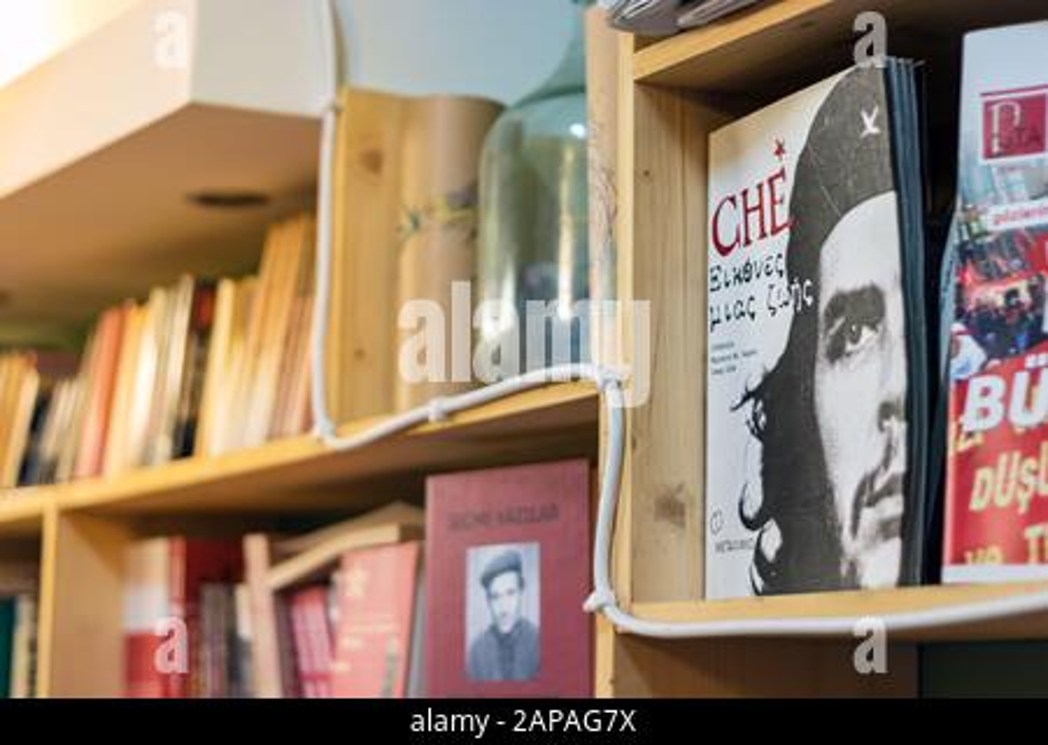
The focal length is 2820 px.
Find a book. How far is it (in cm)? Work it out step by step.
Position in the image: (818, 341)
Endpoints: (804, 587), (827, 80)
Size in the image = sqrt((827 - 804)^2 + (587 - 80)^2) = 508 px
True size: about 31.8 cm
Distance from the camera = focal length * true size / size in the image = 2820 * 31.8 / 508 = 176.5 cm
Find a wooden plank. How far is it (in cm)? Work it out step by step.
Position in the image: (671, 338)
Endpoints: (667, 599), (671, 91)
Size in the image = sqrt((671 - 667)^2 + (599 - 91)^2) = 508 px
True size: about 33.6 cm
Distance from the camera = focal length * true size / size in the image = 2820 * 33.6 / 508 = 186.5 cm
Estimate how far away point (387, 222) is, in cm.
235.5
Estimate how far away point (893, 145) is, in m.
1.723
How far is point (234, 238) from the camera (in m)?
2.762
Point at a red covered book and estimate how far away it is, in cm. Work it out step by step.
Position in the image: (508, 583)
Endpoints: (504, 694), (513, 469)
Size in the image = sqrt((513 - 504)^2 + (694 - 469)^2) = 225 px
True size: about 17.2 cm
Distance from the camera = focal length * true size / size in the image = 2820 * 17.2 / 225 = 215.6 cm
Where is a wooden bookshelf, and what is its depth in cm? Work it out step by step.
Position in the image: (331, 469)
Endpoints: (1, 520), (597, 417)
Size in the image = sqrt((597 - 1)^2 + (520 - 417)^2) = 605 px
True size: about 51.0 cm
Distance from the camera = focal length * true size / size in the image = 2820 * 51.0 / 605 = 237.7 cm
